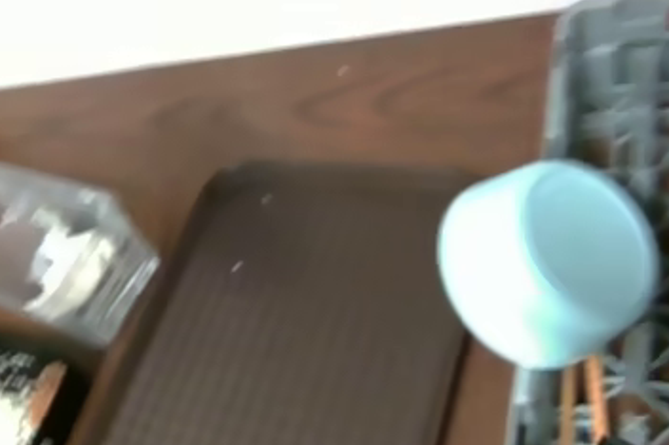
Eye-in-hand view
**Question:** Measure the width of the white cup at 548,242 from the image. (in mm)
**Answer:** 115 millimetres.

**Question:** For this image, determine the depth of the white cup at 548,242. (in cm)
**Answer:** 31.1 centimetres.

